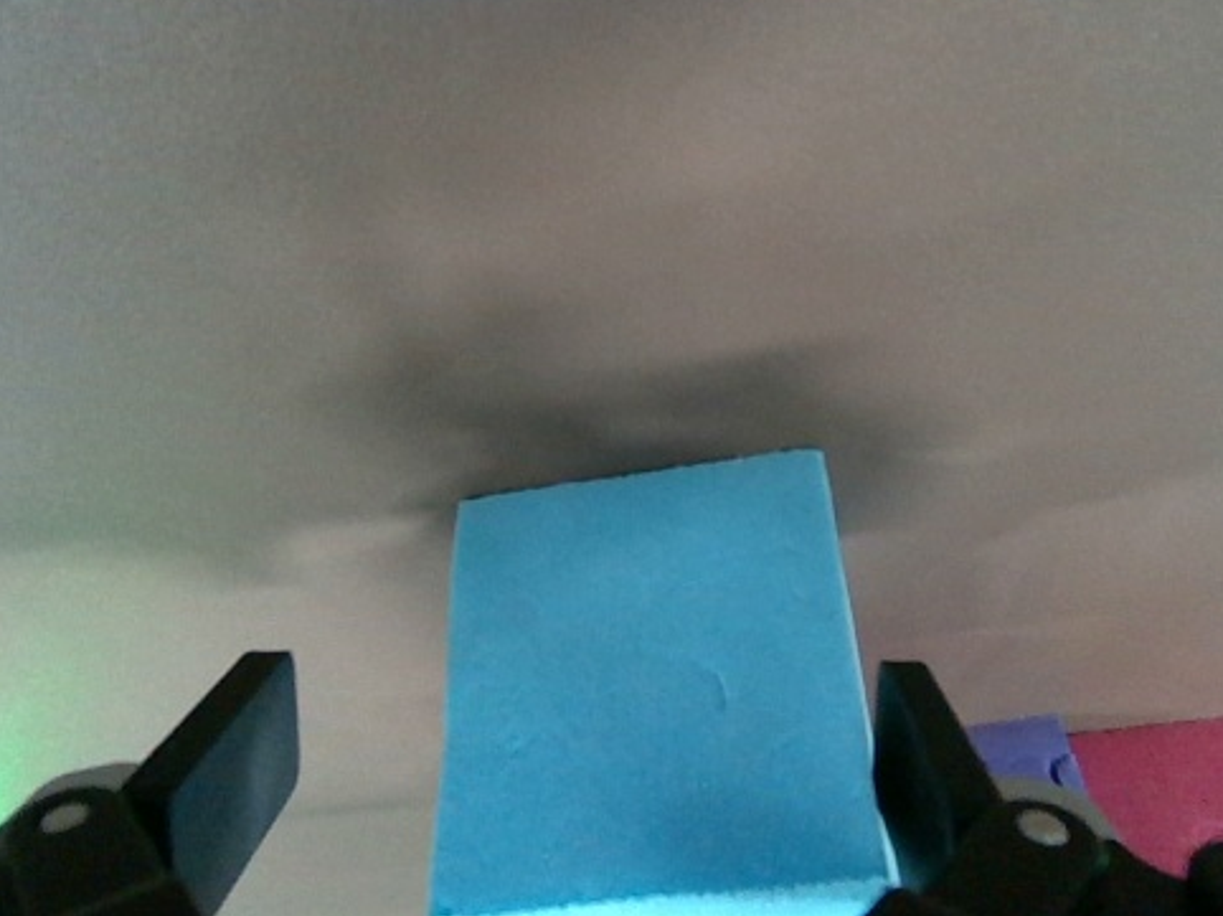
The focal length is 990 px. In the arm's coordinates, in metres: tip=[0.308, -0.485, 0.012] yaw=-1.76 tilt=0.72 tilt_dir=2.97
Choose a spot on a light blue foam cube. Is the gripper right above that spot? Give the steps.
Light blue foam cube: pixel (653, 696)
Going straight down, the gripper lands at: (589, 582)
Gap right in the image ≈ 0.011 m
Gap up in the image ≈ 0.037 m (measured in the arm's xy plane; from this camera angle, the point appears below the landing spot)
Image right, in the arm's axes = (cos(yaw), sin(yaw)) = (cos(-1.76), sin(-1.76)) = (-0.188, -0.982)
Image up, in the arm's axes = (-sin(yaw), cos(yaw)) = (0.982, -0.188)
Move = gap right × image right + gap up × image up = 0.011 × (-0.188, -0.982) + 0.037 × (0.982, -0.188) = (0.034, -0.018) m
Goal = tip + move = (0.308, -0.485) + (0.034, -0.018) = (0.342, -0.503) m
Length of the move = √(0.034² + (-0.018)²) = 0.038 m
Lined up (within 0.02 m)? 0.038 ≥ 0.02, so no
